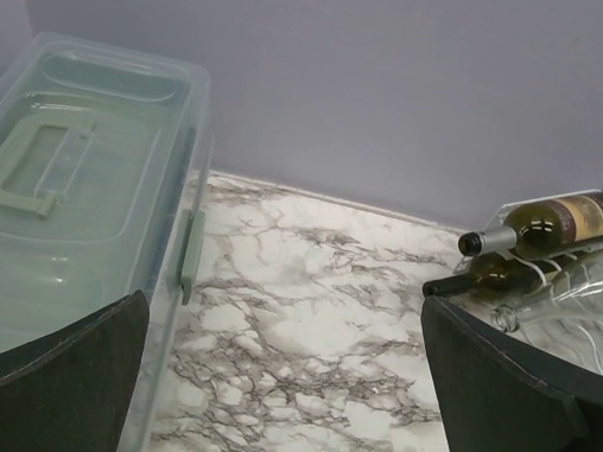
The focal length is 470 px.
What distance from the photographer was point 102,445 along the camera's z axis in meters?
0.115

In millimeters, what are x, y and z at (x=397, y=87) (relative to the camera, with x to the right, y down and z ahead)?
(127, -184, 625)

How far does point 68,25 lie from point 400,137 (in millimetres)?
464

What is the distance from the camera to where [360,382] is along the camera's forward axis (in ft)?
1.810

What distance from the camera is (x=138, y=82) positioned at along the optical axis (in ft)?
1.641

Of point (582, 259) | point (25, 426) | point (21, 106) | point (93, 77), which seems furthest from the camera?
point (582, 259)

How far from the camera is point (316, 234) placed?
0.698 m

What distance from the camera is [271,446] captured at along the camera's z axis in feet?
1.570

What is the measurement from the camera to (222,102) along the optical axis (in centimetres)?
66.3

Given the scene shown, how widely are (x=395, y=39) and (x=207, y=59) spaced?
0.798 feet

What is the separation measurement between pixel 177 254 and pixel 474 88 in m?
0.440

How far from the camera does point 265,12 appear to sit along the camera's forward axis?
1.868 feet

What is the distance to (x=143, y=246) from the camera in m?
0.370

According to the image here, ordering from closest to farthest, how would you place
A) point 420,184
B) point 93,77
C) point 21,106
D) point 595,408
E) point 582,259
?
point 595,408 < point 21,106 < point 93,77 < point 582,259 < point 420,184

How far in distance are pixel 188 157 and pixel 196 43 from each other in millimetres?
220

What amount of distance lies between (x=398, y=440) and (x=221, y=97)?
1.635 feet

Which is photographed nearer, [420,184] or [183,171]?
[183,171]

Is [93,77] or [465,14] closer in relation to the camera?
[93,77]

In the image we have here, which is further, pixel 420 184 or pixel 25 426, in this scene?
pixel 420 184

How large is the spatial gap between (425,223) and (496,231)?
22.3 cm

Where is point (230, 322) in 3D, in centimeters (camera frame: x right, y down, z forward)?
(-8.7, 11.8, 56.7)

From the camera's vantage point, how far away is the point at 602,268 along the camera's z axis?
53.2 cm

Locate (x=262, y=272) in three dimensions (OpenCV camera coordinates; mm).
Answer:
(-52, 63, 629)
